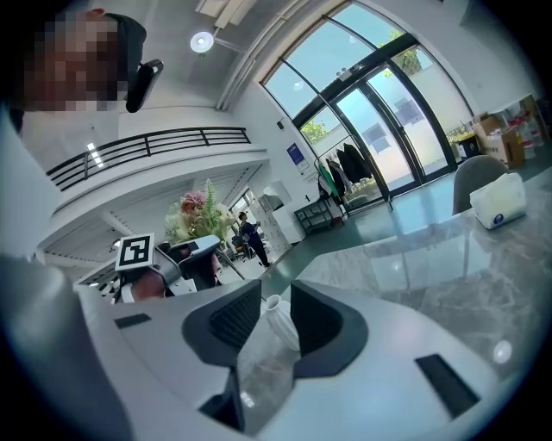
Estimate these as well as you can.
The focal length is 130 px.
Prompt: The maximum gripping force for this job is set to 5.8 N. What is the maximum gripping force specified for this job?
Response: The maximum gripping force is 5.8 N.

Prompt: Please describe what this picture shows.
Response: A gripper with dark jaws is positioned around a small white vase at a glossy marbled table, inside a bright building with large glass doors, a railed upper level and people in view.

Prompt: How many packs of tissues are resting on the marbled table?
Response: There is one pack of tissues on the table.

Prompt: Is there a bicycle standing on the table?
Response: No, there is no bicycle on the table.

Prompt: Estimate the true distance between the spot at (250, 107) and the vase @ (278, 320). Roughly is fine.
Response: 4.5 metres

